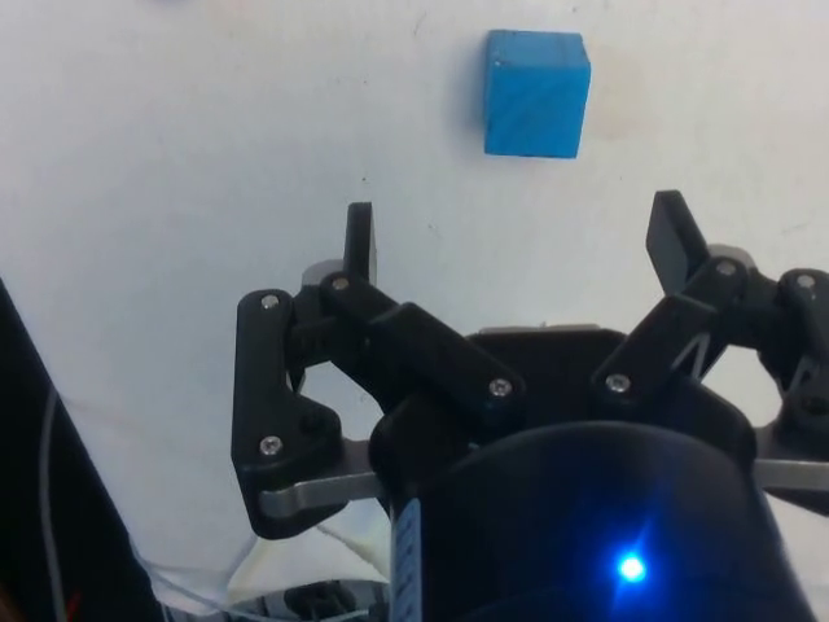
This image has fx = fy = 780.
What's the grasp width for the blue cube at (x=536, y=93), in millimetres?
51 mm.

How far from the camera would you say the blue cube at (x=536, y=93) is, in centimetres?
39 cm.

